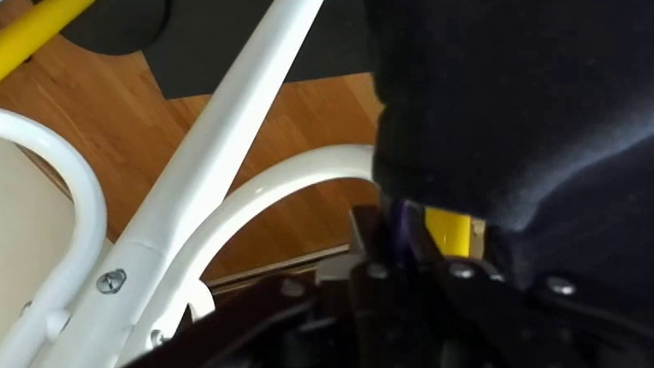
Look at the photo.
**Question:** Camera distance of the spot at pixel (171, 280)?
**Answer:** about 276 millimeters

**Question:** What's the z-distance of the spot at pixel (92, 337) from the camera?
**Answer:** about 255 millimeters

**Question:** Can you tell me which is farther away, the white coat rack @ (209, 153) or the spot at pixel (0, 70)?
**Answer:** the spot at pixel (0, 70)

